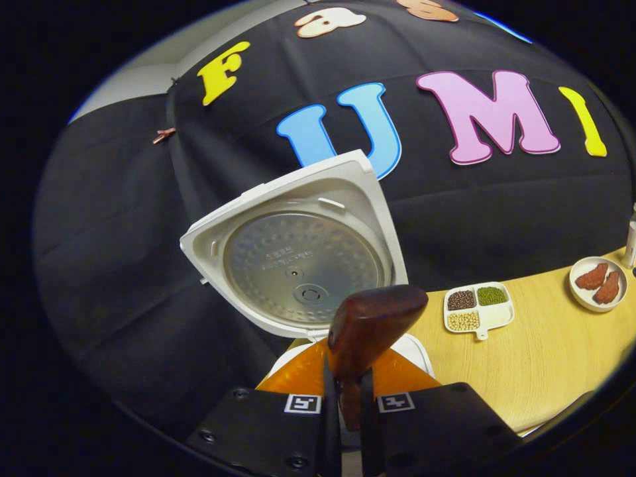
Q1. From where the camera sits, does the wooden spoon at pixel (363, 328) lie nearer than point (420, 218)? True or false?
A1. true

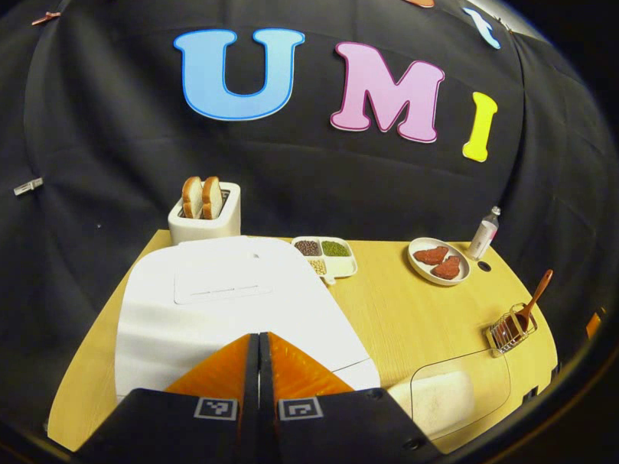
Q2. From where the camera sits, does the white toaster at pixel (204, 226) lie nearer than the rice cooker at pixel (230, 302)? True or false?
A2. false

